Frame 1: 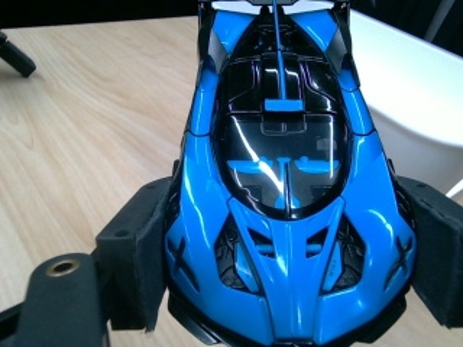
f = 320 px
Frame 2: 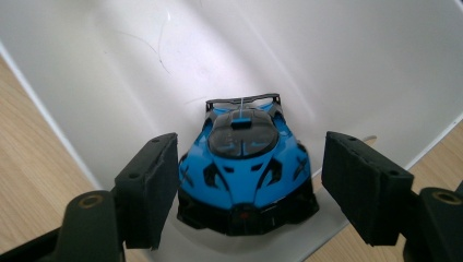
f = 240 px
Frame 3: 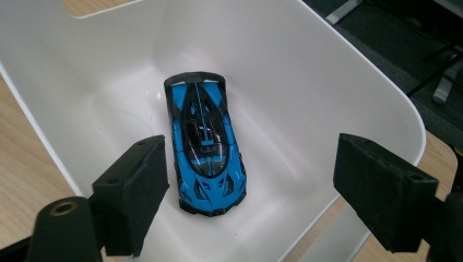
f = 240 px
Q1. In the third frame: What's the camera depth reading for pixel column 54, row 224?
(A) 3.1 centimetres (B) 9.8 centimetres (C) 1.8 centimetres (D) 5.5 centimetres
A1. (D) 5.5 centimetres

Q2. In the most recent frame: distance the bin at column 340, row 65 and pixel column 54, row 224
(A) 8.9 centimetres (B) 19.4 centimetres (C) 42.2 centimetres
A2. (B) 19.4 centimetres

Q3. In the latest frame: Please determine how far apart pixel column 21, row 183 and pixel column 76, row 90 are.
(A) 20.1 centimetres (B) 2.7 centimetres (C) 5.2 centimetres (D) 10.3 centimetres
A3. (D) 10.3 centimetres

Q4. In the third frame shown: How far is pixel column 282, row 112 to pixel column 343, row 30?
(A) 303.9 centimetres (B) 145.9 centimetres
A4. (B) 145.9 centimetres

